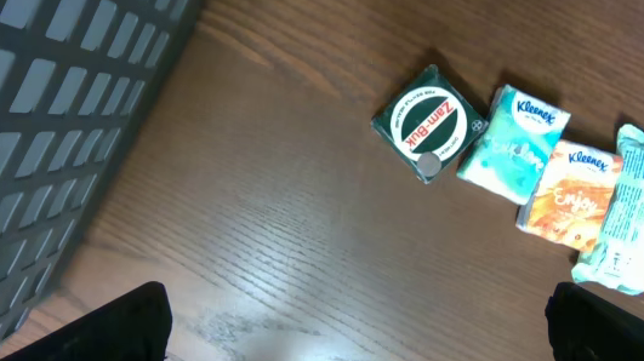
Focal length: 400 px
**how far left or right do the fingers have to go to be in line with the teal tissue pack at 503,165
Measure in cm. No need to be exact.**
Right: 11 cm

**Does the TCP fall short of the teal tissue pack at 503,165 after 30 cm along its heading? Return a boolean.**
False

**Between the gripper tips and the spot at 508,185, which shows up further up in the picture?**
The spot at 508,185

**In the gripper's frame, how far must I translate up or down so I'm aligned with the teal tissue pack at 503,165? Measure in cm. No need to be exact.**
Down: 5 cm

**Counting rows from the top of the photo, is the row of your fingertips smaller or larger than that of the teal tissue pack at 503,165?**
Larger

